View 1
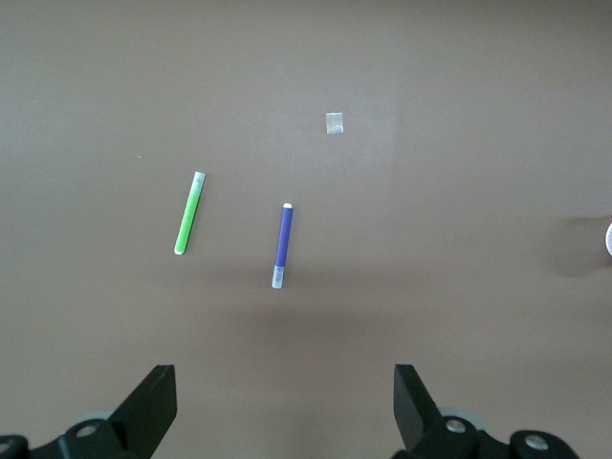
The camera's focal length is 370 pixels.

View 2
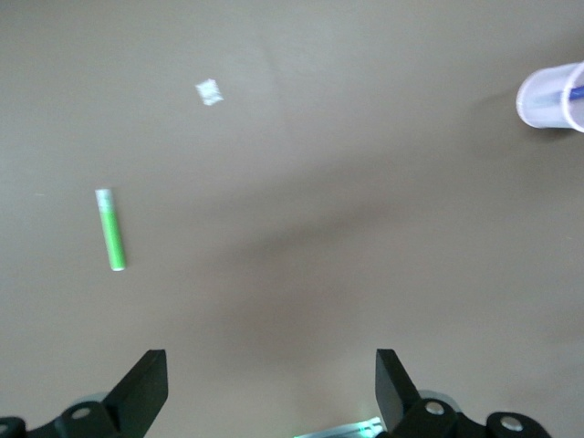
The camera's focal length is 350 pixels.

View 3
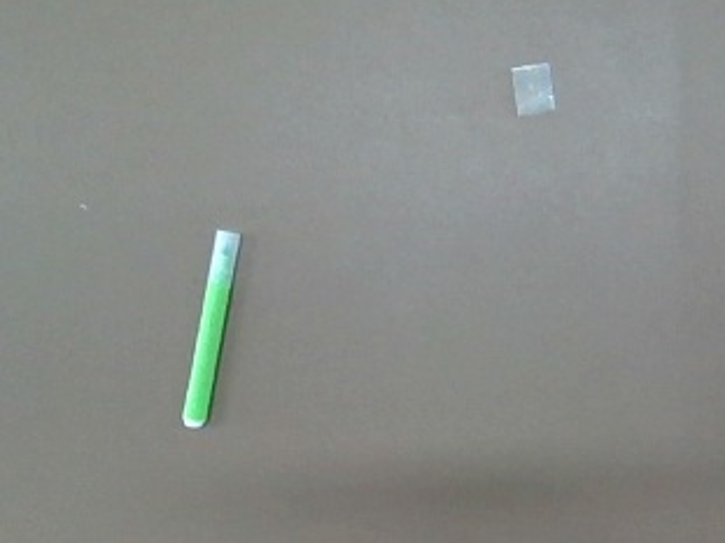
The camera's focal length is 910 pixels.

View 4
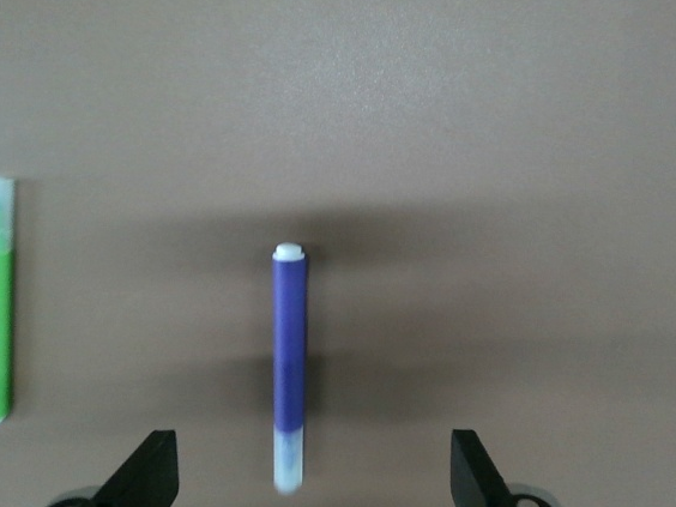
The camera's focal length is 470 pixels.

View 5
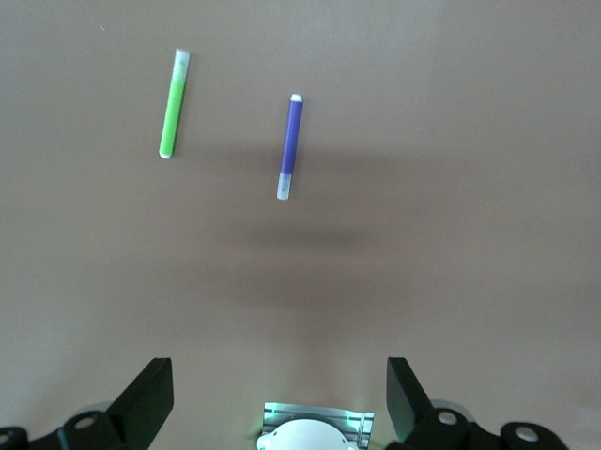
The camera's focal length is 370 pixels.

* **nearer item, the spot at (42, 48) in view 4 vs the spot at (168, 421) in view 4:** spot at (42, 48) in view 4
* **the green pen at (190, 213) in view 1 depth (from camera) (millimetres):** 566
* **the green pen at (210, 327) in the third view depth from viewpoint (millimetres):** 609
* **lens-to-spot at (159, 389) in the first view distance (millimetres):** 135
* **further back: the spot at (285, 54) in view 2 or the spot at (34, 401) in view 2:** spot at (34, 401) in view 2
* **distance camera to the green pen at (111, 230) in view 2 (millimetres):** 543
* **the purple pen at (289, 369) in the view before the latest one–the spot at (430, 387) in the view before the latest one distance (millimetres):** 74
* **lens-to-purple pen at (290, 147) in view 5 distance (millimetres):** 457
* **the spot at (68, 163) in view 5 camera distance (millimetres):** 488
